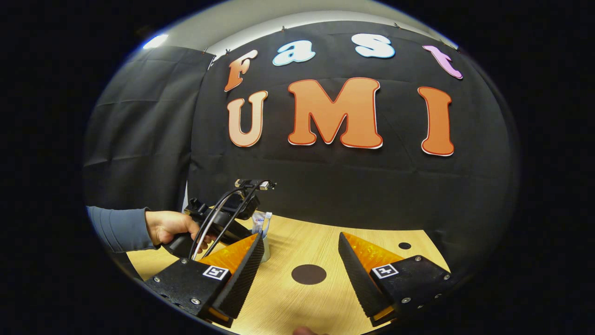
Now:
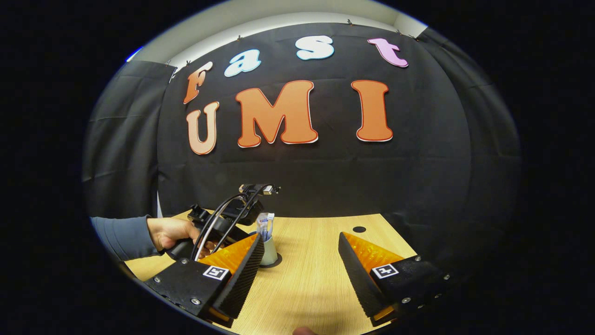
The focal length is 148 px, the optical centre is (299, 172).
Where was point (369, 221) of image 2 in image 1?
[414, 238]
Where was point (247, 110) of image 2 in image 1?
[301, 104]
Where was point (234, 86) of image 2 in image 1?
[286, 76]
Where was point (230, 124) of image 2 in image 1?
[279, 117]
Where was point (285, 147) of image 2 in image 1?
[344, 150]
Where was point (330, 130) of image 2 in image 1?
[396, 137]
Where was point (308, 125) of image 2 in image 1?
[373, 128]
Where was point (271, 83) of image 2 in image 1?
[330, 76]
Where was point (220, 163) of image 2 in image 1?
[263, 158]
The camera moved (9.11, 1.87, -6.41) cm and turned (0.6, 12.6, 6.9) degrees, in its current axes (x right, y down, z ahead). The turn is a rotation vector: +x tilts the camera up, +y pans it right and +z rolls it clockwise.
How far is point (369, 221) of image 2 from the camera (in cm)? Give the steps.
In image 1: (414, 238)
Lens distortion: too large to triangulate
Depth ≈ 53.5 cm
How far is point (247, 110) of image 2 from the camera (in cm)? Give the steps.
In image 1: (301, 104)
Lens distortion: too large to triangulate
Depth ≈ 57.2 cm
